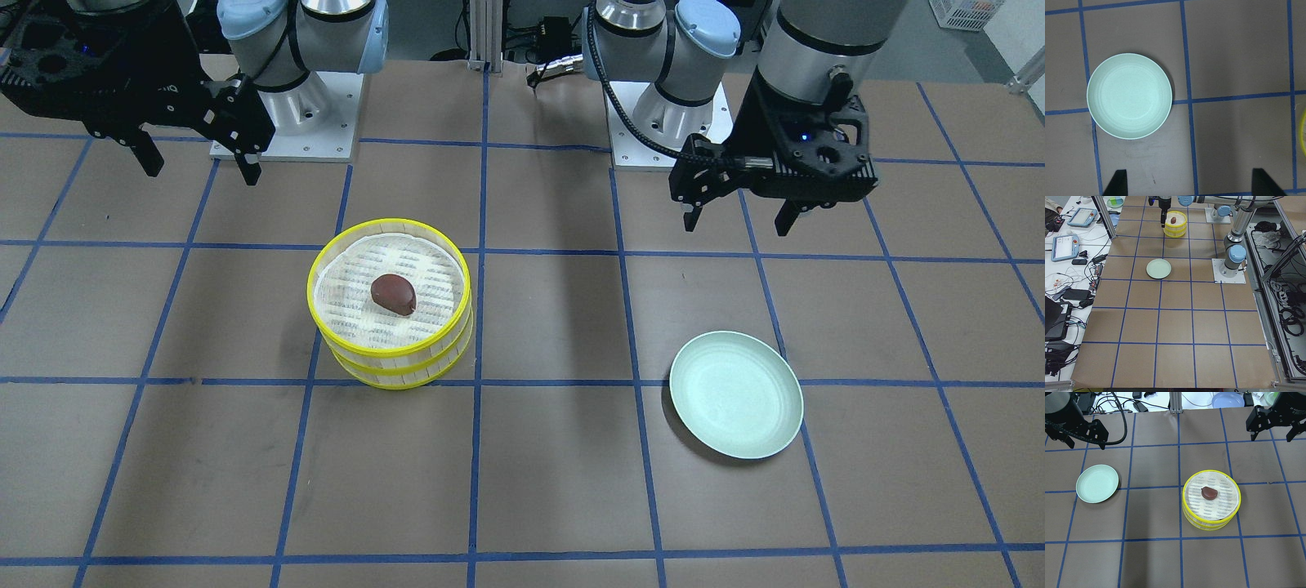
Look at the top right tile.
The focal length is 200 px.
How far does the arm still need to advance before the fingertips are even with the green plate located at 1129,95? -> 34.1 cm.
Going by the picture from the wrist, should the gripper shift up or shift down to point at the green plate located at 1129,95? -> Up.
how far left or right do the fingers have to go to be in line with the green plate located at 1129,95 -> Left by 11.7 cm.
